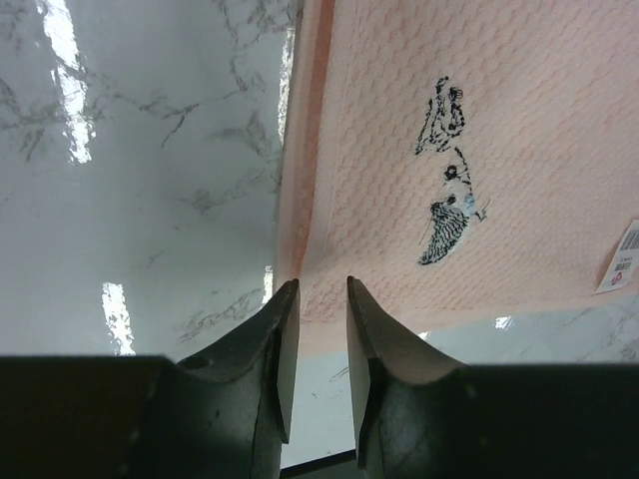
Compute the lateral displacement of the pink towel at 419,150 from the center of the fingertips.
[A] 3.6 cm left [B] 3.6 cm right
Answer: B
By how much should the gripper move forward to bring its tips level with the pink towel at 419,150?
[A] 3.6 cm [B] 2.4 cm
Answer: A
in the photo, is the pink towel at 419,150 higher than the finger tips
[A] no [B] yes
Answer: B
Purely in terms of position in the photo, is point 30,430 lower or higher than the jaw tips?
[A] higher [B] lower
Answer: B
